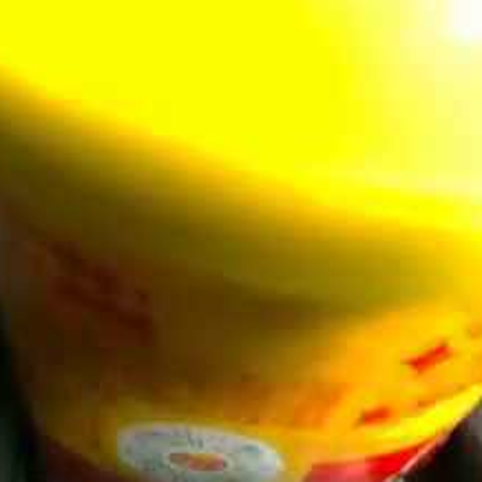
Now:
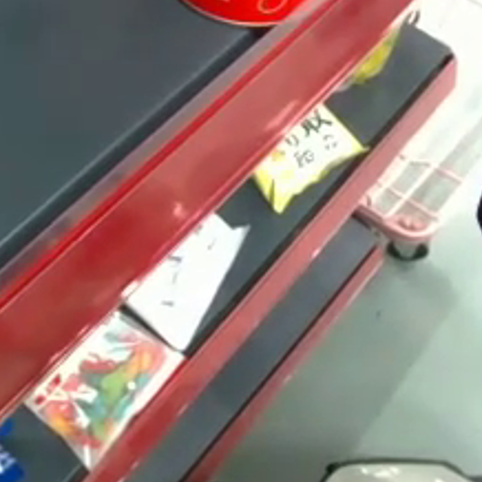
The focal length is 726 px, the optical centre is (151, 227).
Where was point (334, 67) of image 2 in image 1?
out of view
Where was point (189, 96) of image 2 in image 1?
out of view
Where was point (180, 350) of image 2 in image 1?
out of view
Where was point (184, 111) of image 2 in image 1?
out of view
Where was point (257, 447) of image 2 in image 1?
out of view
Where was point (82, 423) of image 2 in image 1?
out of view
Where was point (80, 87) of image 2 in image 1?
out of view
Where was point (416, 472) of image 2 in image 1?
out of view
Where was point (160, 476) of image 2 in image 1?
out of view
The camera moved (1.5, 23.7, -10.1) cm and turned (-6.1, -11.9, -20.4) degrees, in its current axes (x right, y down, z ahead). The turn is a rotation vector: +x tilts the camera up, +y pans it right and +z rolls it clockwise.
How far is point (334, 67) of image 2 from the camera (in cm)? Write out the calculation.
Match in image 1: out of view, so can't triangulate
Depth ≈ 31.0 cm
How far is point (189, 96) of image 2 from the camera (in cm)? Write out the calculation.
Match in image 1: out of view, so can't triangulate
Depth ≈ 26.0 cm
